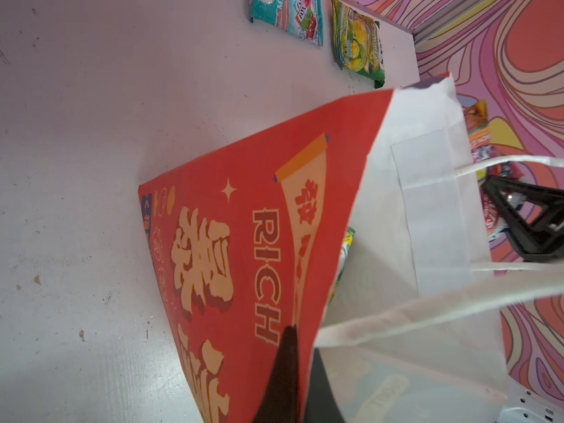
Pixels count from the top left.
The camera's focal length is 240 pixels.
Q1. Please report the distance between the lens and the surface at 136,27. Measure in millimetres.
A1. approx. 287 millimetres

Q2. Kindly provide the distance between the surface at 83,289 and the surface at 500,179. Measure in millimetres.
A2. approx. 459 millimetres

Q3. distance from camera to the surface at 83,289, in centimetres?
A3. approx. 24.9 centimetres

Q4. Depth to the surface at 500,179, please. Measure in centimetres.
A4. approx. 25.4 centimetres

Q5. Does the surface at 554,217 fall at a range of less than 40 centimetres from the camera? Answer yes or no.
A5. yes

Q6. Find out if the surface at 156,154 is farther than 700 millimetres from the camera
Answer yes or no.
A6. no

